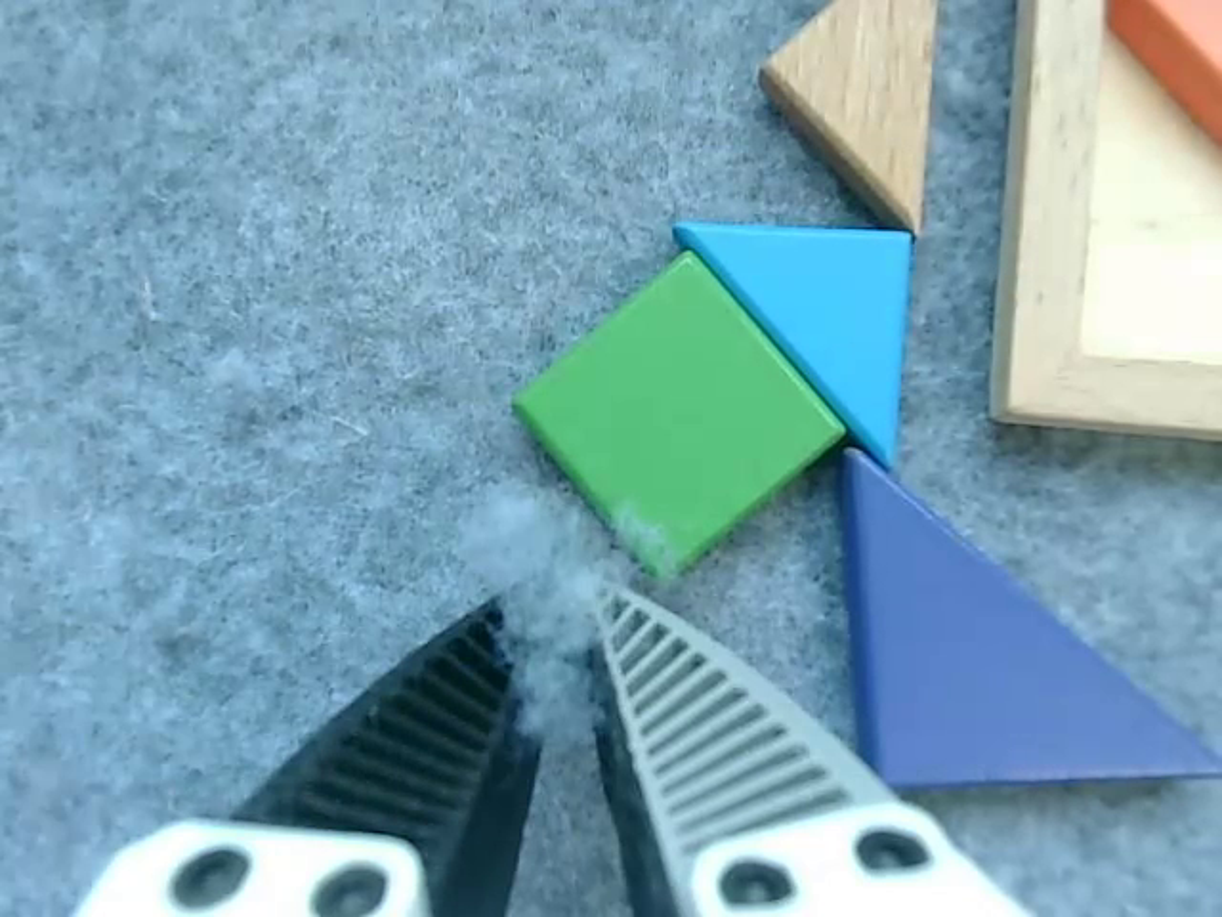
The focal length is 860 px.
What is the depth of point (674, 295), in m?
0.122
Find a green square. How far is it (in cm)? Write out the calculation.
Pixel: (676, 415)
Edges: (587, 495), (769, 340)
Span in the image = sqrt((769 - 587)^2 + (495 - 340)^2) = 239 px
Actual span: about 3.4 cm
Depth = focal length * actual span / span in the image = 860 * 3.4 / 239 = 12.2 cm
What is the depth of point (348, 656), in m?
0.132
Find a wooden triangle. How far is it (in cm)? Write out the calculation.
Pixel: (850, 81)
Edges: (777, 105), (929, 116)
Span in the image = sqrt((929 - 777)^2 + (116 - 105)^2) = 152 px
Actual span: about 2.1 cm
Depth = focal length * actual span / span in the image = 860 * 2.1 / 152 = 11.9 cm
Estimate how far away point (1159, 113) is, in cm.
12.4
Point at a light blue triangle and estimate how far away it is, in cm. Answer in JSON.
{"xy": [825, 291], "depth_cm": 12.1}
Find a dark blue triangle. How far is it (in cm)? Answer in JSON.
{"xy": [978, 688], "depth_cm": 11.5}
